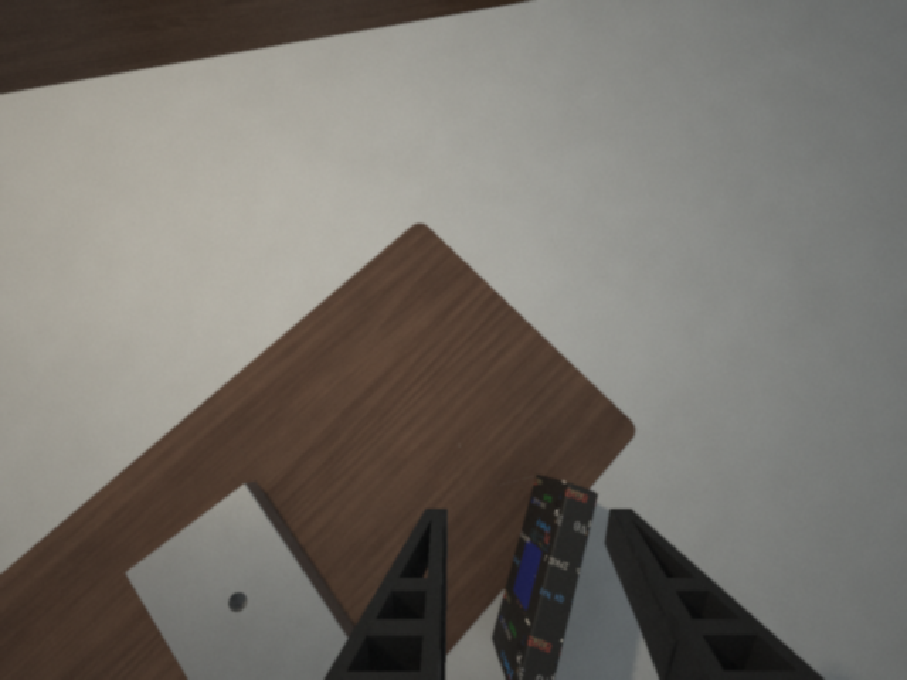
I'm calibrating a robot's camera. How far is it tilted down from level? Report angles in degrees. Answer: 76 deg
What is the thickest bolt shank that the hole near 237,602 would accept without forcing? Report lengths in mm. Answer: 10 millimetres
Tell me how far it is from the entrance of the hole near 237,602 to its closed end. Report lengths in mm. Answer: 10 millimetres
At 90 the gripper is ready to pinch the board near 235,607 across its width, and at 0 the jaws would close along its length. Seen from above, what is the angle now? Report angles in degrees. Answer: 52 deg
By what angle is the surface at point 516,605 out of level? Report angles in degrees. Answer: 90 deg
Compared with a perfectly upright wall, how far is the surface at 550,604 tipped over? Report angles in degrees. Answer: 90 deg
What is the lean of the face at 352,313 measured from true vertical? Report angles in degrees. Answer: 90 deg
